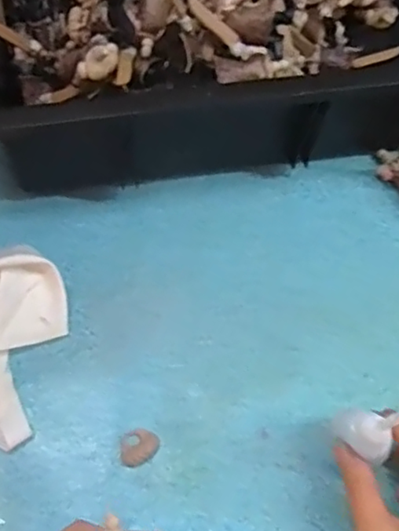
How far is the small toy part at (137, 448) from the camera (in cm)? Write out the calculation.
Opposite edges: (119, 446), (159, 446)
Physical size ≈ 2.5 cm
Size in pixels = 159 − 119 = 40 px
Focal length ≈ 600 px
Distance = focal length × physical size / size in pixels = 600 × 2.5 / 40 = 37.5 cm
